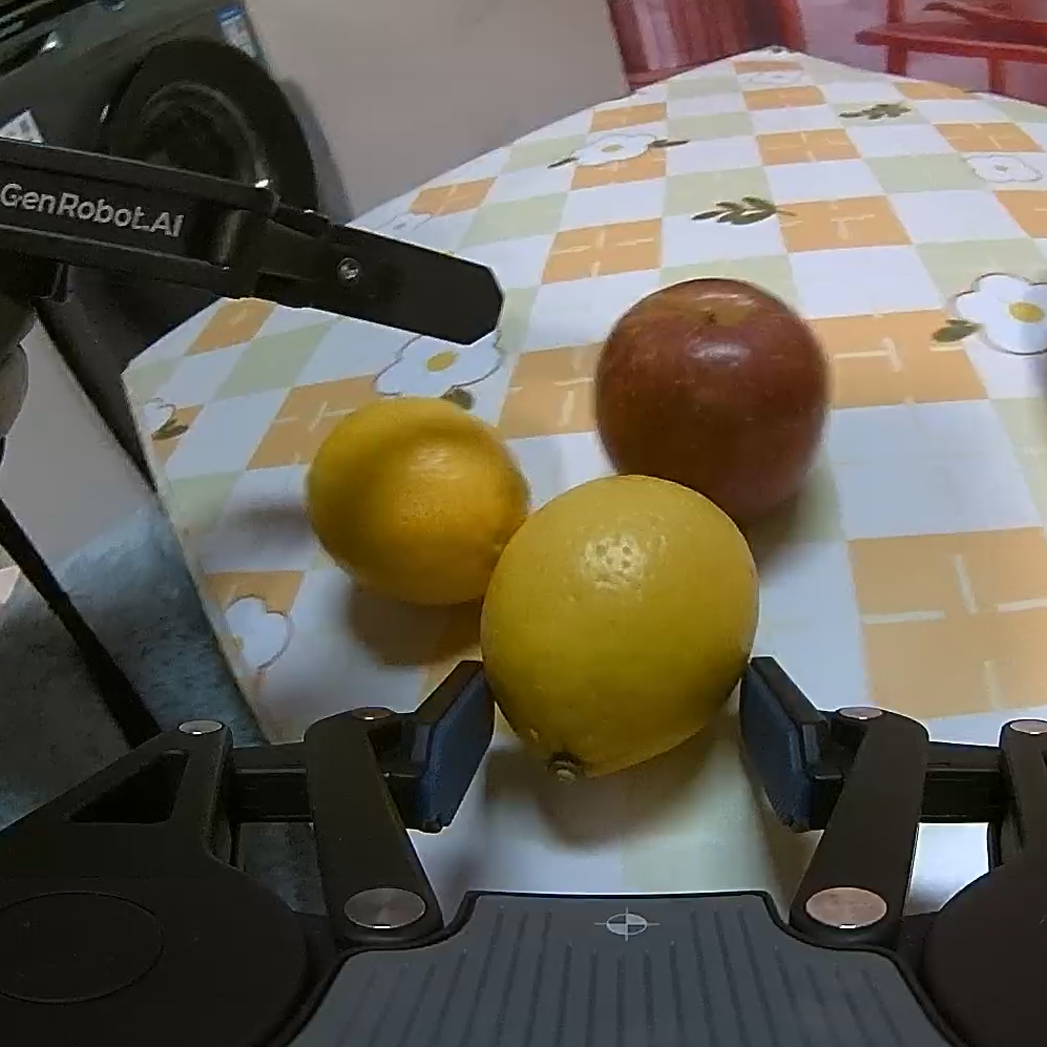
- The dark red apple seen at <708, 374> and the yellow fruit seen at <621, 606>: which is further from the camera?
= dark red apple
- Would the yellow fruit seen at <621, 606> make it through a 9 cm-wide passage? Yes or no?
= yes
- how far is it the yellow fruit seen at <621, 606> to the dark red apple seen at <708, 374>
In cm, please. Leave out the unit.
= 7.6
